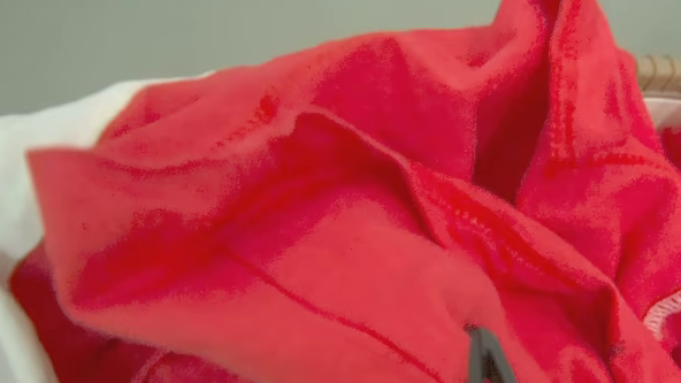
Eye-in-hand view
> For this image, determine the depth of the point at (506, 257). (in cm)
~14.1 cm
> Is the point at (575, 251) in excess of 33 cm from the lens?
No
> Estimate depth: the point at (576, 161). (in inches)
~5.7 in
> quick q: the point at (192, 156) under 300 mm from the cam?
Yes
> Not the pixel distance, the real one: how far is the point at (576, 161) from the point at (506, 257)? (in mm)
~32 mm
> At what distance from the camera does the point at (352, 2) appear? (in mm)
~374 mm
